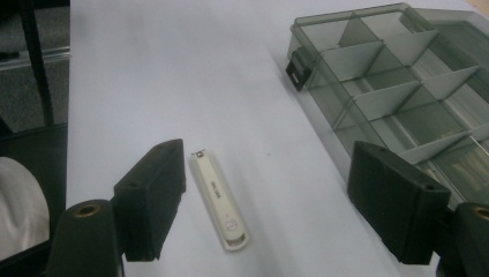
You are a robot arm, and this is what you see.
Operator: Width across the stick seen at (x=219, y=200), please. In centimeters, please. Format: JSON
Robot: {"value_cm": 1.7}
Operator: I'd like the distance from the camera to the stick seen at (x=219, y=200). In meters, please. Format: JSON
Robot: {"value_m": 0.161}
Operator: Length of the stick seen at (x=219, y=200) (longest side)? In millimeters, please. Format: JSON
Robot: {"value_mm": 70}
